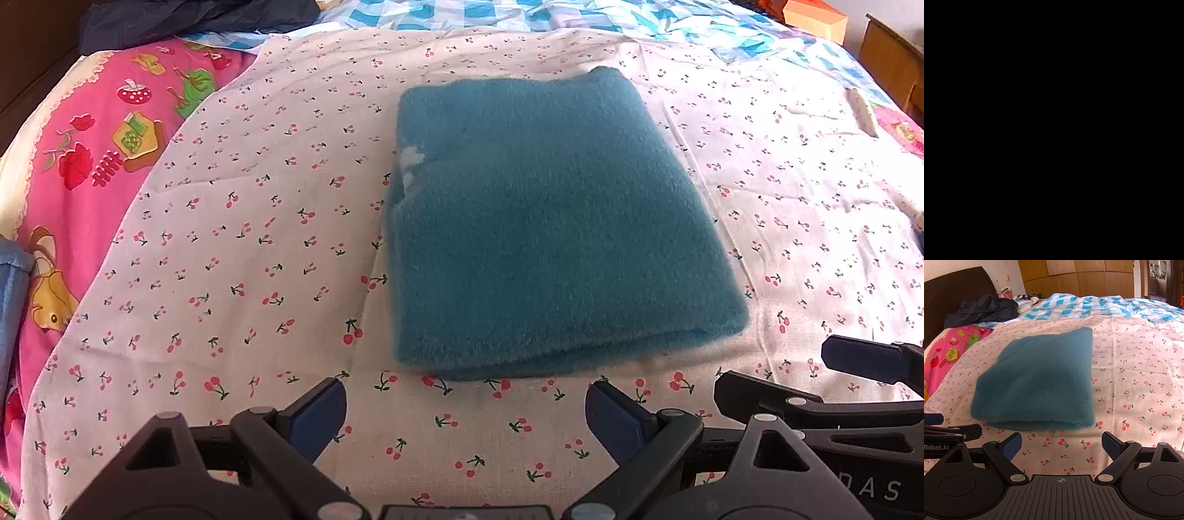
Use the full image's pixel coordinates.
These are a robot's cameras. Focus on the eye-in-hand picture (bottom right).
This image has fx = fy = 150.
Input: Point (x=957, y=394) is how far from the camera? I need it in centimetres.
Output: 38.0 centimetres
Input: Find the distance between point (x=960, y=408) and the camera. I need it in centimetres.
Output: 32.6 centimetres
Input: Distance of point (x=1000, y=402) from the lens? I need it in centimetres.
Output: 24.2 centimetres
Input: Compared with point (x=969, y=366), is point (x=1093, y=284) closer to the camera?
Output: nope
Input: So how far away from us is point (x=1097, y=393) in this picture? I need it in centimetres.
Output: 27.9 centimetres
Input: Checking: how far is point (x=1181, y=411) from my camera right now? I need it in centimetres.
Output: 20.7 centimetres
